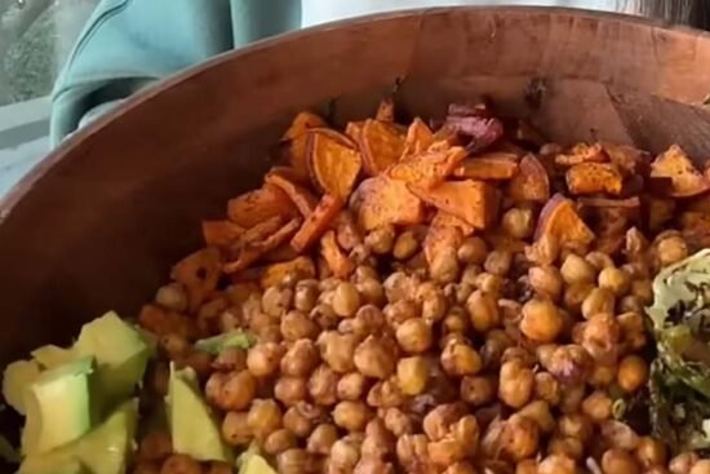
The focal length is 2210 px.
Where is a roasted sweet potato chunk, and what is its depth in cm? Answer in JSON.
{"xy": [464, 200], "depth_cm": 62.2}
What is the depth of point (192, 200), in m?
0.639
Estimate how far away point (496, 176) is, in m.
0.629
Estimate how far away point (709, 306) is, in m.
0.601
